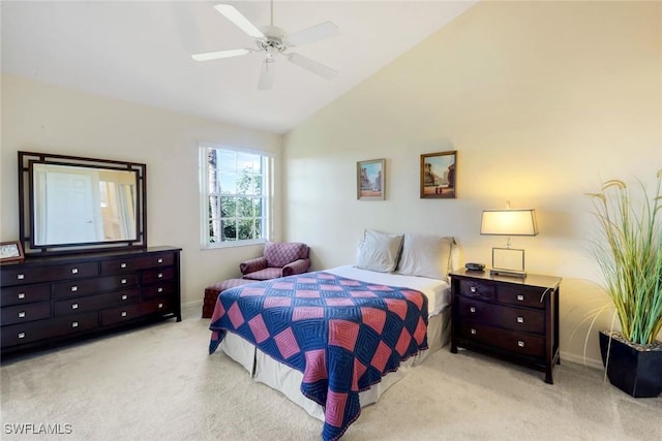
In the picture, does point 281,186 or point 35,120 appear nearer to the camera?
point 35,120

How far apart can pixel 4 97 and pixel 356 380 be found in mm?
3971

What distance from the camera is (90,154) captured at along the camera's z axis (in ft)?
11.2

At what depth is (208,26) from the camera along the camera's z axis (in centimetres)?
278

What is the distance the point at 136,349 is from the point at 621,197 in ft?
14.7

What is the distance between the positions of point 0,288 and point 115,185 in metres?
1.38

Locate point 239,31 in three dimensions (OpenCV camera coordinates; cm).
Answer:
(-84, -174, 288)

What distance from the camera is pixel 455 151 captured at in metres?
3.40

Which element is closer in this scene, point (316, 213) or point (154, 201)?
point (154, 201)

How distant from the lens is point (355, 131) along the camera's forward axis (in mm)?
4305

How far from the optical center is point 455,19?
3.33 m

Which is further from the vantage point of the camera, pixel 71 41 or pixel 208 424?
pixel 71 41

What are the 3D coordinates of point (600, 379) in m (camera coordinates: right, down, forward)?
(2.13, 1.26, 2.49)

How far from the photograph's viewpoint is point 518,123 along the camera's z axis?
3016 millimetres

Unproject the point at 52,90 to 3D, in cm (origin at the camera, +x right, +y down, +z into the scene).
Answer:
(-282, -132, 318)

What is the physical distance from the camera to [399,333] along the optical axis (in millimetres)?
2346

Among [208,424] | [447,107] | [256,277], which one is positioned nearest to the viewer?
[208,424]

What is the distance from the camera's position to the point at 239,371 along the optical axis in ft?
8.57

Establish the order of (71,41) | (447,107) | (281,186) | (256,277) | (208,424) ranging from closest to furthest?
(208,424)
(71,41)
(447,107)
(256,277)
(281,186)

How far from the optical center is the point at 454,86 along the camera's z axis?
339 centimetres

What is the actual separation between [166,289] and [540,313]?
378 centimetres

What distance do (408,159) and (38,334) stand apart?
4.09 m

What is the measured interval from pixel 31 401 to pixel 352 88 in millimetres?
4389
